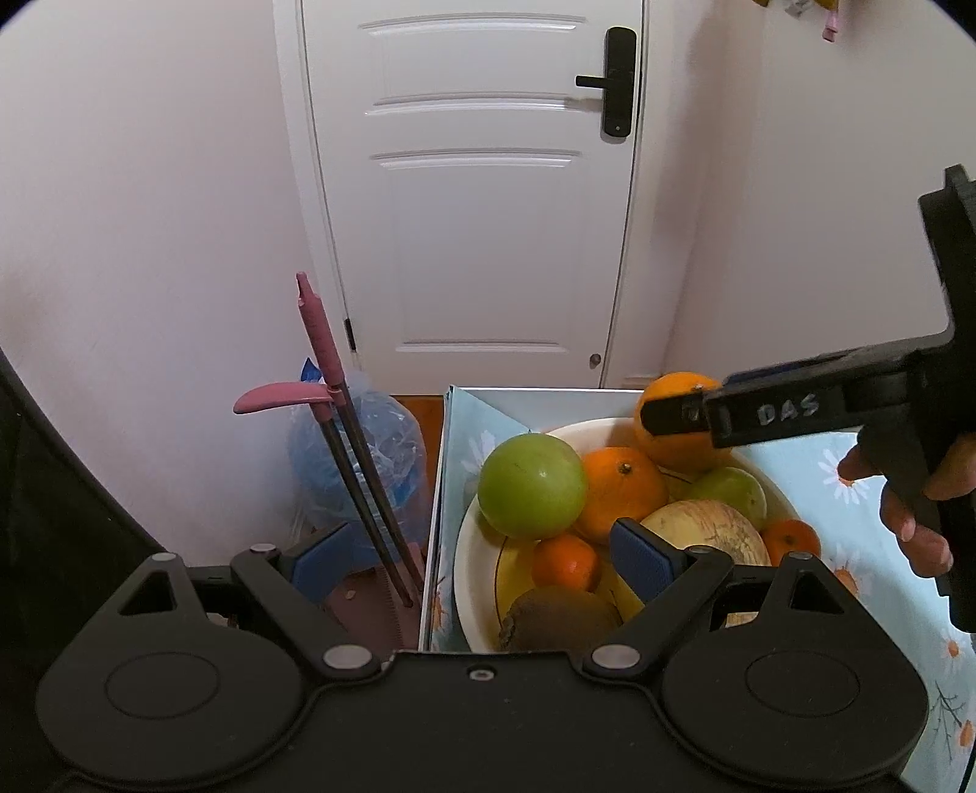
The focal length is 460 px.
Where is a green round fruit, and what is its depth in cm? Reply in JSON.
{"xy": [534, 480], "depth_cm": 19.9}
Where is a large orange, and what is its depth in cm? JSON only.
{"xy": [689, 452], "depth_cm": 22.1}
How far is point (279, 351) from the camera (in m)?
0.969
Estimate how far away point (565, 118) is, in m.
0.842
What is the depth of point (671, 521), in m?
0.171
